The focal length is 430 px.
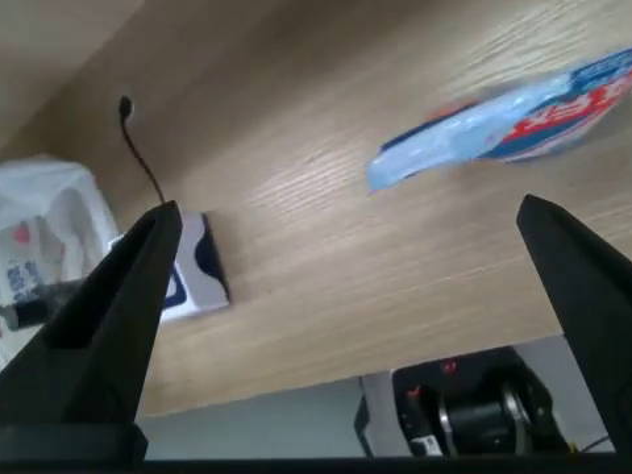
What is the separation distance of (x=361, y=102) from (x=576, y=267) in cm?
30.1

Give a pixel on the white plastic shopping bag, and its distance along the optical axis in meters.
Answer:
(17, 250), 0.542 meters

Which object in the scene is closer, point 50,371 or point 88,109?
point 50,371

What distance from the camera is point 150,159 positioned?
500 millimetres

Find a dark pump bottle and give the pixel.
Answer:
[30, 314]

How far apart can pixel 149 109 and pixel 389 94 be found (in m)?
0.291

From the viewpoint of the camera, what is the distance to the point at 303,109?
0.397m

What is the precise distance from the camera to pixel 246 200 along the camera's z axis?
434mm

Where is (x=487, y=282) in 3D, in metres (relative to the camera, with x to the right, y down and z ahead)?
(0.133, 0.035, 0.334)

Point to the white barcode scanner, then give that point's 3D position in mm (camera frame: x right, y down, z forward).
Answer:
(188, 269), at (-129, 33, 438)

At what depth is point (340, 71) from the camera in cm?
37.7

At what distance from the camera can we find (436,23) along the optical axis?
0.335 m

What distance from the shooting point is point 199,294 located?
43.5cm

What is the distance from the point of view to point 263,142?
420 mm

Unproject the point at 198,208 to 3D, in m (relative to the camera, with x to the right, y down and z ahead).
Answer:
(-0.127, -0.031, 0.467)

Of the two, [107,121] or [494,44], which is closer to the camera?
[494,44]

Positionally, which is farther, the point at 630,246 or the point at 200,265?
the point at 200,265

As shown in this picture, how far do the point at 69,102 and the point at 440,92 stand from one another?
0.490 meters

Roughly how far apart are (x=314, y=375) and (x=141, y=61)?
0.402 meters

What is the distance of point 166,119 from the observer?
1.586 feet
